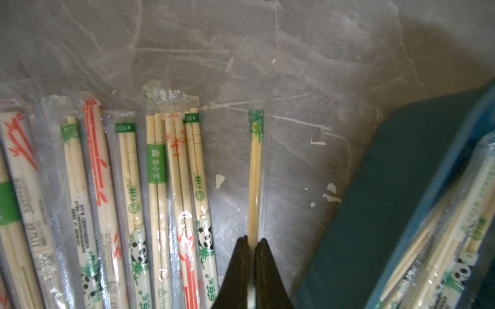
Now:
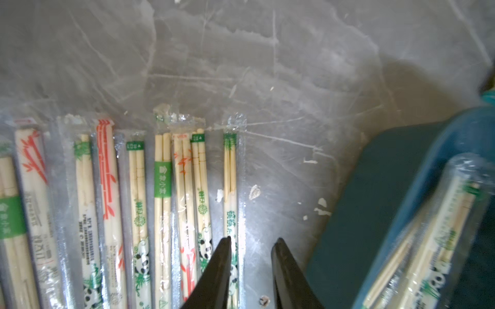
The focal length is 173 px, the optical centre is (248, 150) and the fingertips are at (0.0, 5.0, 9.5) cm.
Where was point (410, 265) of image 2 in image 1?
[431, 256]
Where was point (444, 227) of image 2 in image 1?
[473, 214]
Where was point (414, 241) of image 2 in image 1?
[437, 230]
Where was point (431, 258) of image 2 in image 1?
[456, 249]
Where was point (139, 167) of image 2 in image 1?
[131, 151]
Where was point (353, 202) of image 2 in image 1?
[367, 186]
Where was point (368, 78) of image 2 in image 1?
[385, 45]
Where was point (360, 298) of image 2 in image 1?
[376, 293]
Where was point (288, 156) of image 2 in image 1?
[293, 137]
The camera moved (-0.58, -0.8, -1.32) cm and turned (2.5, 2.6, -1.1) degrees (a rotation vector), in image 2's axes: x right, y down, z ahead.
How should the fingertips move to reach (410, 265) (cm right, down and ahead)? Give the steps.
In image 1: (431, 256)
Lens distortion: small
Corrected for the turn = (431, 256) rotated by (-2.5, -2.6, 1.1) degrees = (418, 265)
Parallax in x = 418 - 410 = 8 px, too small to triangulate
Estimated depth ≈ 16.6 cm
Right of the camera ≈ 15.6 cm
Down from the camera ≈ 10.4 cm
Offset = (right, down, depth) - fingertips = (15.6, 10.4, 16.6) - (0.0, 5.0, 9.5) = (15.6, 5.4, 7.1) cm
Would the fingertips close on that exact spot? no
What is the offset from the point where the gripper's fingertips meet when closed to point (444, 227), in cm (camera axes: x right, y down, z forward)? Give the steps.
In image 1: (473, 214)
Lens distortion: small
Corrected for the turn = (473, 214) rotated by (-2.5, -2.6, 1.1) degrees = (455, 223)
Parallax in x = 455 - 444 = 11 px
Pixels from centre = 455 - 248 = 207 px
Depth = (focal length × move right - pixels from centre × move ahead) / parallax = (173 × (-0.58) - 207 × (-1.32)) / 11 = (-100.34 - (-273.24)) / 11 = 172.9 / 11 = 15.7 cm
Right of the camera ≈ 17.9 cm
Down from the camera ≈ 6.6 cm
Offset = (right, down, depth) - fingertips = (17.9, 6.6, 15.7) - (0.0, 5.0, 9.5) = (17.9, 1.6, 6.2) cm
Would the fingertips close on that exact spot? no
